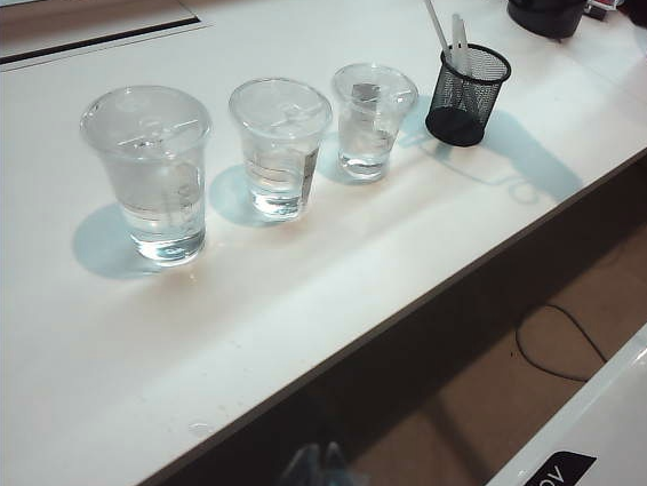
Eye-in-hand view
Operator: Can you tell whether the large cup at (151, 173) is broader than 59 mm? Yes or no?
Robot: yes
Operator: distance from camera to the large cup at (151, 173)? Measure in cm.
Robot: 40.5 cm
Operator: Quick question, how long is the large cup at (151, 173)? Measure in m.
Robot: 0.159 m
